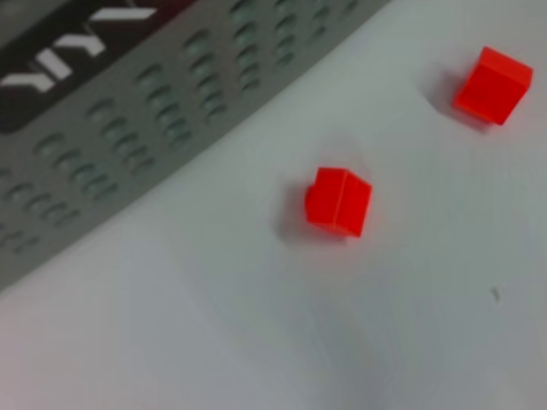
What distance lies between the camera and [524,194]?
20.1cm

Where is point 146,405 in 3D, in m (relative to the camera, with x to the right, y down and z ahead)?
(-0.034, 0.054, 0.191)

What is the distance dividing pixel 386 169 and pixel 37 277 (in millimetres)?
103

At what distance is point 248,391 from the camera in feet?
0.630

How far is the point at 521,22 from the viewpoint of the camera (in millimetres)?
210

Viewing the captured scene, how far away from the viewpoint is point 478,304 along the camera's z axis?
196mm

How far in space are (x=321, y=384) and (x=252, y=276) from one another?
35 millimetres

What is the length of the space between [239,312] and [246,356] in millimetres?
12

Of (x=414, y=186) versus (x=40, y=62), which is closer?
(x=40, y=62)

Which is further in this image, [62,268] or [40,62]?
[62,268]

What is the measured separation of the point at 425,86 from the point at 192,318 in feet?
0.314

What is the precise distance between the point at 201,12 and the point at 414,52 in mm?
108

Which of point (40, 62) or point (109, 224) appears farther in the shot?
point (109, 224)

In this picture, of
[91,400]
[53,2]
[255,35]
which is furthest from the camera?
[91,400]

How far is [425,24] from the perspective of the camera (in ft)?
0.687

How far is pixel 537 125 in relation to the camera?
205 mm

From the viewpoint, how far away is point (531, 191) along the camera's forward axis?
0.201 m

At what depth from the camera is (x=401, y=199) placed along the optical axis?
0.201 meters

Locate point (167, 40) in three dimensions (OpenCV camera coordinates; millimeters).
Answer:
(-17, -27, 115)

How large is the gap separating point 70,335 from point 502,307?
0.120 meters

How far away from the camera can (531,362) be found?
0.635 ft

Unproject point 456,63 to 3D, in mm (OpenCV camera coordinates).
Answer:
(54, -42, 207)

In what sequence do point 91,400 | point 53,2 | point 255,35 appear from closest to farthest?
point 53,2
point 255,35
point 91,400
